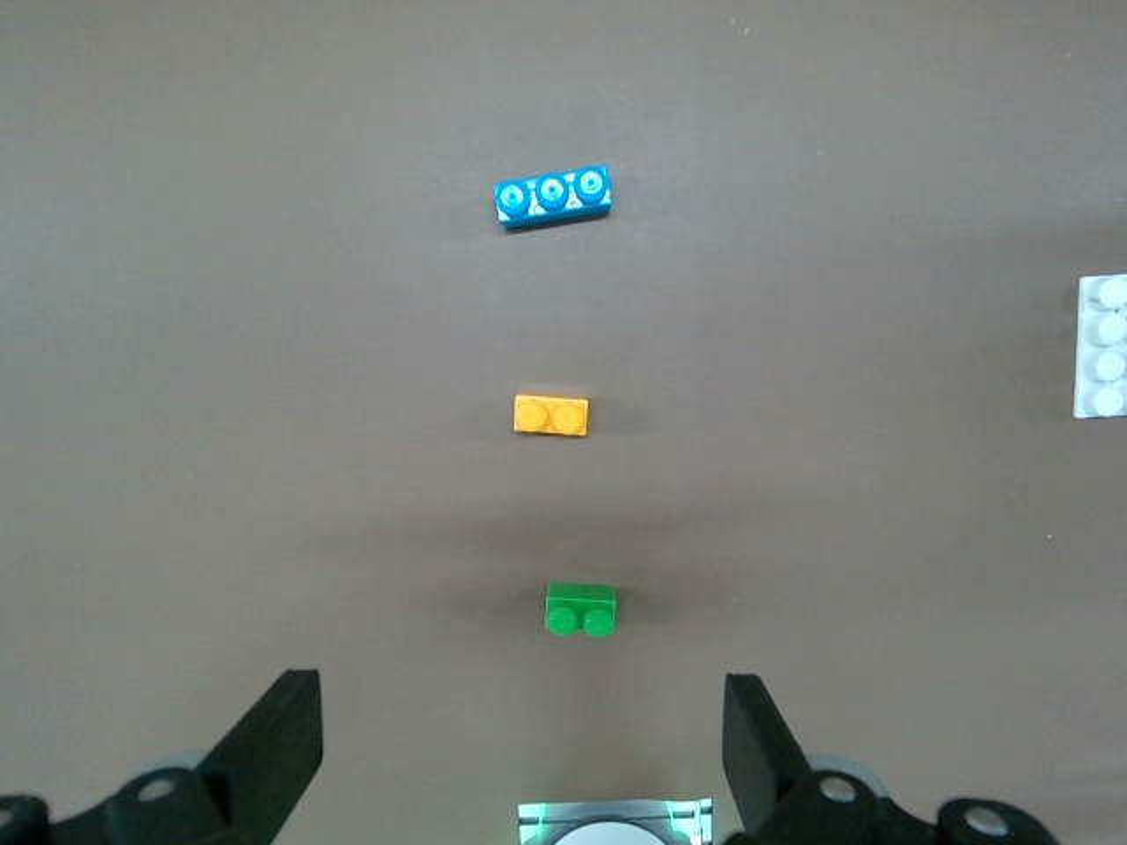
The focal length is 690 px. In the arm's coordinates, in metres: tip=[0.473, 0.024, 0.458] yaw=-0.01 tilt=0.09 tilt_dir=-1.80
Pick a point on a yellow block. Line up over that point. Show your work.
Yellow block: pixel (537, 414)
Going straight down, the gripper lands at: (567, 414)
Error right in the picture ≈ -0.025 m
Error up in the picture ≈ 0.001 m
Picture right, in the arm's axes = (cos(yaw), sin(yaw)) = (cos(-0.01), sin(-0.01)) = (1.000, -0.010)
Picture up, in the arm's axes = (-sin(yaw), cos(yaw)) = (0.010, 1.000)
Move = error right × picture right + error up × picture up = -0.025 × (1.000, -0.010) + 0.001 × (0.010, 1.000) = (-0.025, 0.001) m
New position = tip + move = (0.473, 0.024) + (-0.025, 0.001) = (0.448, 0.025) m
Length of the move = √((-0.025)² + 0.001²) = 0.025 m
Lined up to begin with (within 0.02 m)? 0.025 ≥ 0.02, so no
